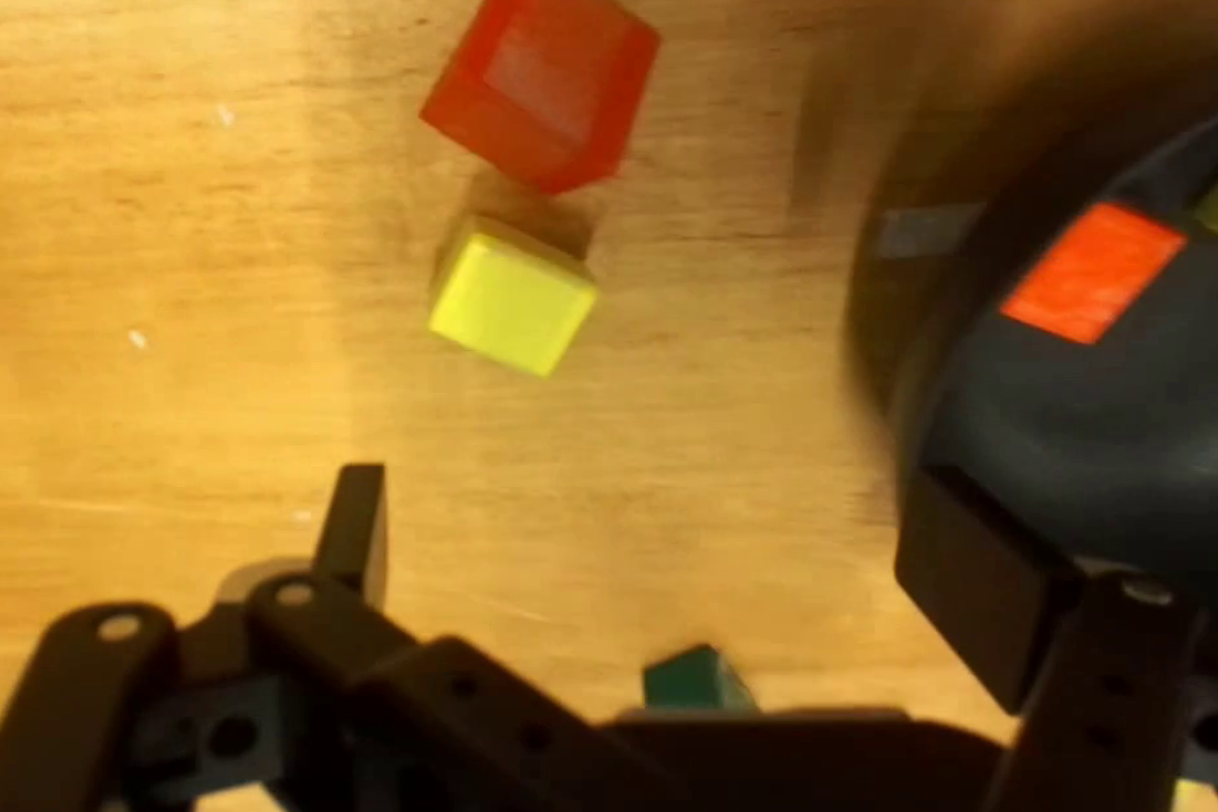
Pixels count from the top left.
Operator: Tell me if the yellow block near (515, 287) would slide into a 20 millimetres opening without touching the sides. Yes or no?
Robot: no
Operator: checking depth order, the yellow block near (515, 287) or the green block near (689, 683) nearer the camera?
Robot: It's the yellow block.
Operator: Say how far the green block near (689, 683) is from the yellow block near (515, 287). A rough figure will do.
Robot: It comes to 167 millimetres.
